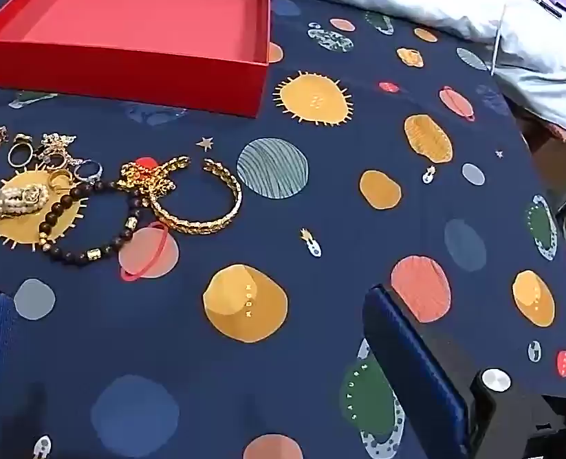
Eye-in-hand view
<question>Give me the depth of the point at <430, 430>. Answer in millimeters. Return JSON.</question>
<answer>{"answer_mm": 80}</answer>
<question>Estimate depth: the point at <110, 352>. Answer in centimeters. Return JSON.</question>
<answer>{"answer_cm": 20.1}</answer>
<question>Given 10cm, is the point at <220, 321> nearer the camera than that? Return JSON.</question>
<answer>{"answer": false}</answer>
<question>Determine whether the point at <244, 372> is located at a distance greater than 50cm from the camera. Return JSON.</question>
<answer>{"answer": false}</answer>
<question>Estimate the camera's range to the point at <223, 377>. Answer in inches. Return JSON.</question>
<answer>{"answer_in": 8.2}</answer>
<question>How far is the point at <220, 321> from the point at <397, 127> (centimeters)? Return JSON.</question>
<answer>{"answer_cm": 23.2}</answer>
